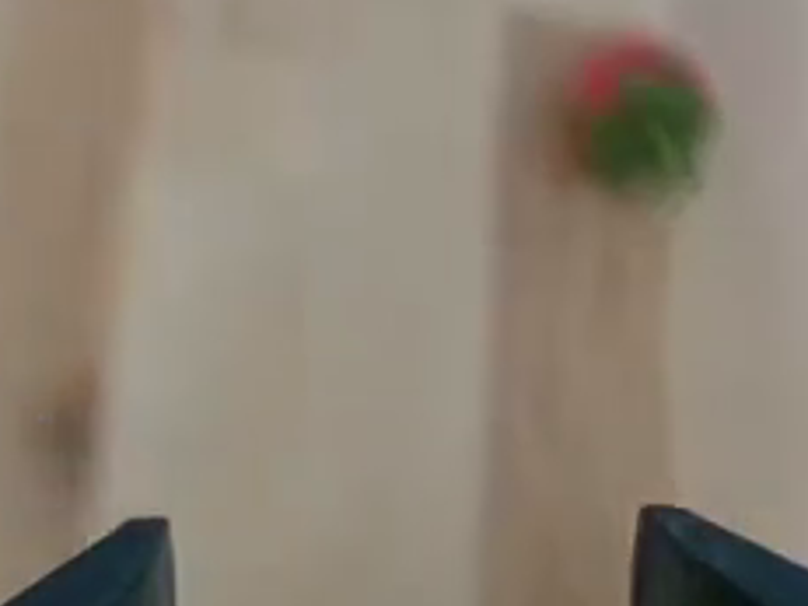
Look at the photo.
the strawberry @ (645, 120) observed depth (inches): 10.3
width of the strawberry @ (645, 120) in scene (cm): 3.2
